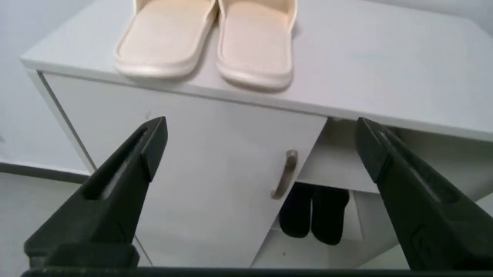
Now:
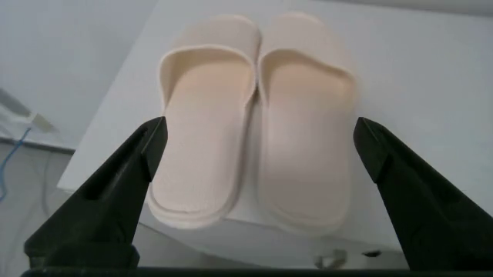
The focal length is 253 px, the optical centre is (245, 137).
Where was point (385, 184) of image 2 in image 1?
on the gripper
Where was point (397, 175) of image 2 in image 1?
on the gripper
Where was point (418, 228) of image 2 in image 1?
on the gripper
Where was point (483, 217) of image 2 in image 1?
on the gripper
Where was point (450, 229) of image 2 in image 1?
on the gripper
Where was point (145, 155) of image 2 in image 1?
on the gripper
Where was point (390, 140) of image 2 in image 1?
on the gripper
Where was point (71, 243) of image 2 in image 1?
on the gripper
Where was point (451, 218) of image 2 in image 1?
on the gripper
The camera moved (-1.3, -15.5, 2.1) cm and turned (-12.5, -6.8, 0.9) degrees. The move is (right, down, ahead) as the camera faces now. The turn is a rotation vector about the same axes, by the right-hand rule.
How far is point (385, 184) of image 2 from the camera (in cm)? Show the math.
In image 1: it moves with the camera, so can't triangulate
Depth ≈ 10.0 cm
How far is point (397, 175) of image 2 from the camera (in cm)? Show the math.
In image 1: it moves with the camera, so can't triangulate
Depth ≈ 9.1 cm
